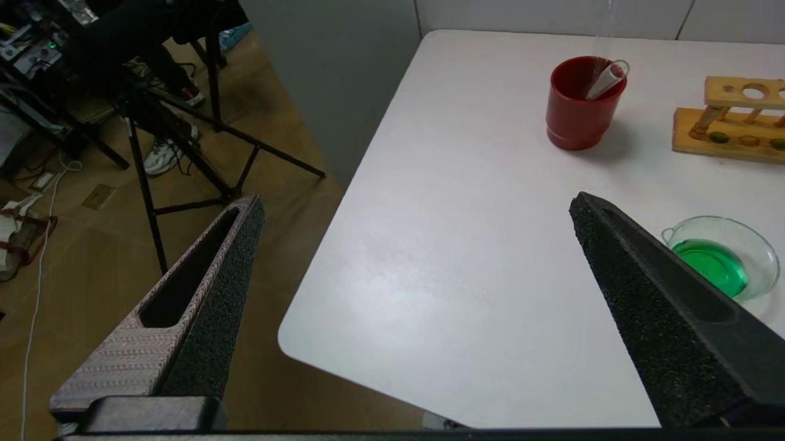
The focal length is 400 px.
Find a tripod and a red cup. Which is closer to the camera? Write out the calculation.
Tripod: at (140, 100), depth ≈ 117.9 cm
Red cup: at (579, 118), depth ≈ 45.7 cm
Comparison: 45.7 < 117.9
Closer to the camera: red cup
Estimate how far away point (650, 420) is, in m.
0.351
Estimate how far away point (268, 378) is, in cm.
125.3
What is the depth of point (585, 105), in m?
0.436
